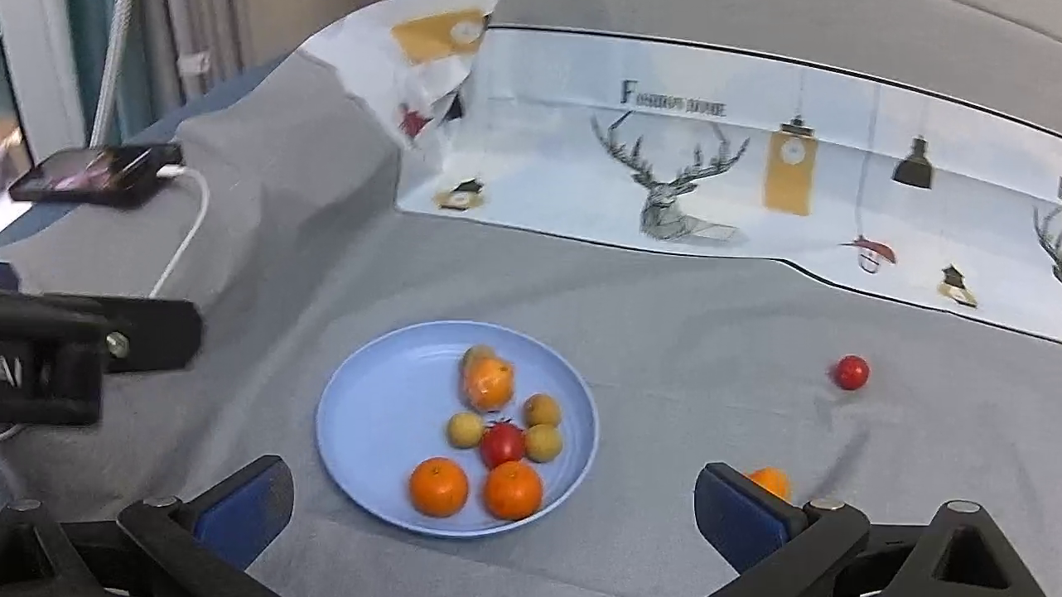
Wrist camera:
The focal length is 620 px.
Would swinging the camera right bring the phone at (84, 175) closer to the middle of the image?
No

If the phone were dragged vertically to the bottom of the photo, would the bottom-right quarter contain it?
No

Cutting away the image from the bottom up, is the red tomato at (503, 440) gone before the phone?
Yes

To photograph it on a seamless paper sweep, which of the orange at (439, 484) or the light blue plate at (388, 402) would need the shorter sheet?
The orange

